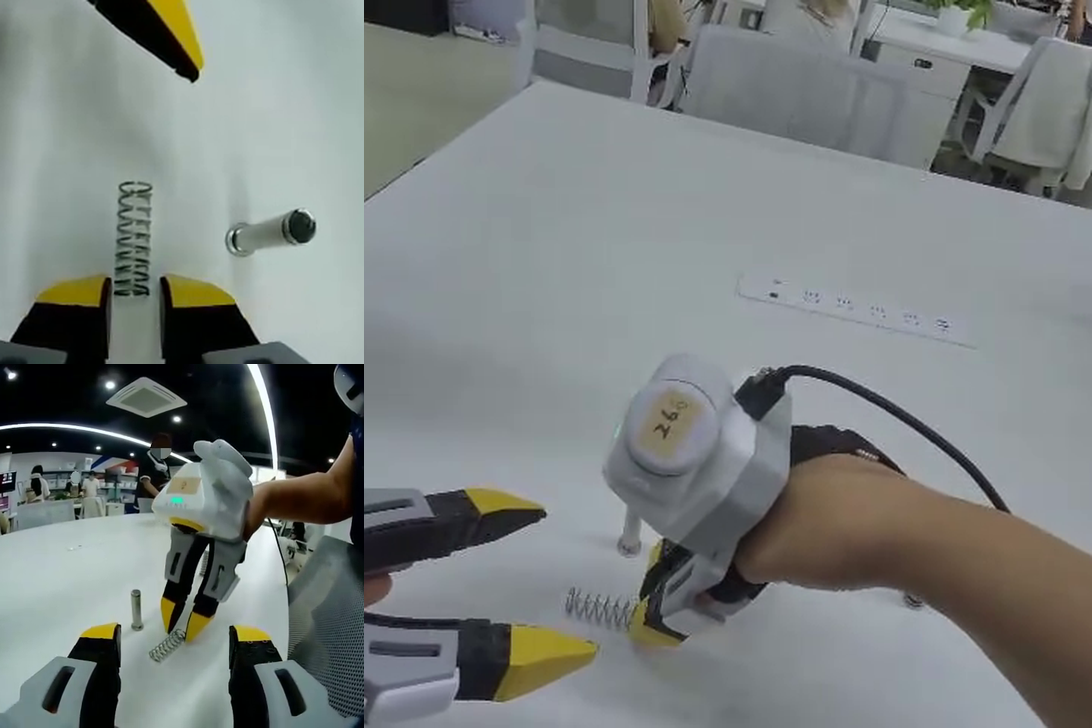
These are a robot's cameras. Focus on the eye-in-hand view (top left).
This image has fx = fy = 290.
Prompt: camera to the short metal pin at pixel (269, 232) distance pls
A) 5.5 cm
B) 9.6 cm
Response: B)

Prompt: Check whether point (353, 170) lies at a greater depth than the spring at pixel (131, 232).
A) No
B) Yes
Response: B)

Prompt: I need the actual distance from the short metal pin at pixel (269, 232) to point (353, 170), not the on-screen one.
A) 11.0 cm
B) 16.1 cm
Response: A)

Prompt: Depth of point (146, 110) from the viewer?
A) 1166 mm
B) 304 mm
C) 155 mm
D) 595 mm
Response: C)

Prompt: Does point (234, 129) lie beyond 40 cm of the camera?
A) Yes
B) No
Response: B)

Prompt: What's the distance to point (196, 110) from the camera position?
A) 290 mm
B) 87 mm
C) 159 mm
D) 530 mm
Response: C)

